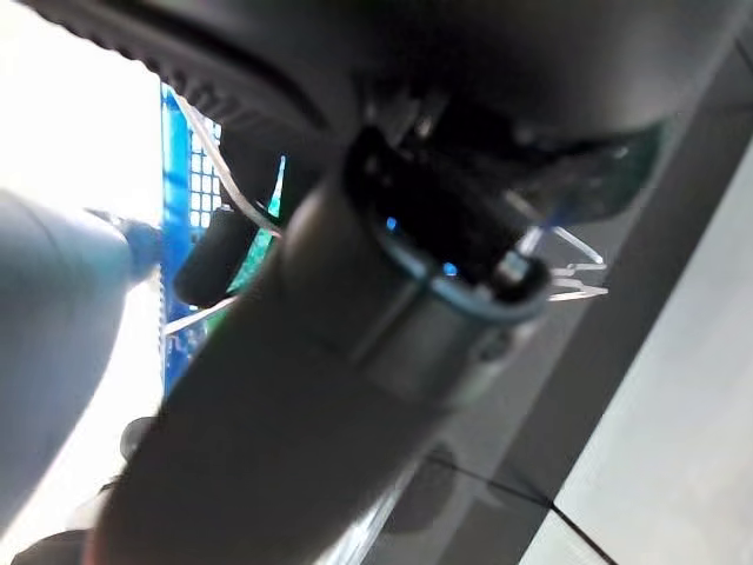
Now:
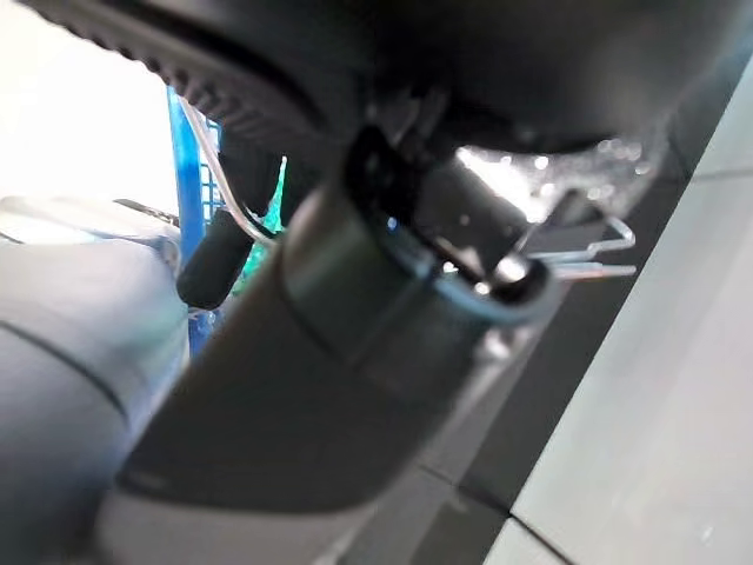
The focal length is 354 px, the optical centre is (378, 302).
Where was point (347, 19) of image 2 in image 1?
on the gripper
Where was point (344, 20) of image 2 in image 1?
on the gripper
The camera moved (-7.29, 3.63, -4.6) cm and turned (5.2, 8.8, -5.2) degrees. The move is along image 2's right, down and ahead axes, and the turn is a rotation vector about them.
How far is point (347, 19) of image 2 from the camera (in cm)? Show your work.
Same point in image 1: it moves with the camera, so can't triangulate
Depth ≈ 4.3 cm
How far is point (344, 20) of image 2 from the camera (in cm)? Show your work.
Same point in image 1: it moves with the camera, so can't triangulate
Depth ≈ 4.4 cm
